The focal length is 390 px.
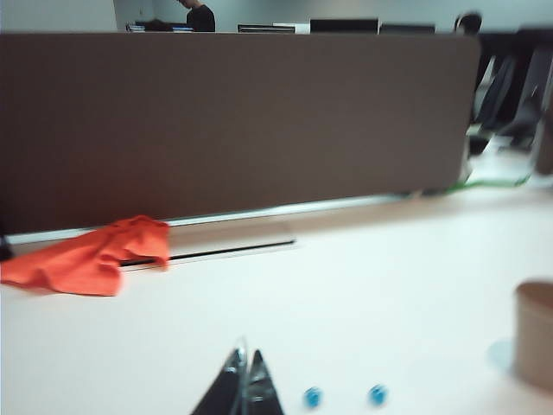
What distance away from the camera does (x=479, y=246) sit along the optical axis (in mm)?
664

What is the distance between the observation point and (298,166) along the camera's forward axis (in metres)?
0.768

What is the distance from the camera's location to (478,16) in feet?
9.552

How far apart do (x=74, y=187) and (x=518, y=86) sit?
2.343 metres

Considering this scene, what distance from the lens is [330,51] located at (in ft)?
2.295

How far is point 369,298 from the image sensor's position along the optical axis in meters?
0.528

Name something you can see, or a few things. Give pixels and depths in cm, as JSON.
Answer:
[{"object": "orange cloth", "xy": [90, 258], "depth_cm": 61.9}]

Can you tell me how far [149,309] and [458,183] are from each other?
755mm

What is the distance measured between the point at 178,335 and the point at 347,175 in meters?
0.473

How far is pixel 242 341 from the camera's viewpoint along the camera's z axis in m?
0.456

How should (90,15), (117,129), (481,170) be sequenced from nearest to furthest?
(117,129) < (481,170) < (90,15)

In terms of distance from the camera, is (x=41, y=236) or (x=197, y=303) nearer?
(x=197, y=303)

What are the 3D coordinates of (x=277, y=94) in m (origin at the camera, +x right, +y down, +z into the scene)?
(-0.011, -0.205, 0.705)

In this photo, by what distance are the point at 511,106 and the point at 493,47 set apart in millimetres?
406

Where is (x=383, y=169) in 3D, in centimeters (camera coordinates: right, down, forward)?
(20.7, -8.1, 81.7)

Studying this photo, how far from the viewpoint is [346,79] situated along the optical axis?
72.6 cm

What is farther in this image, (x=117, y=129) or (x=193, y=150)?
(x=193, y=150)

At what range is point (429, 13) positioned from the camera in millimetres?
4221
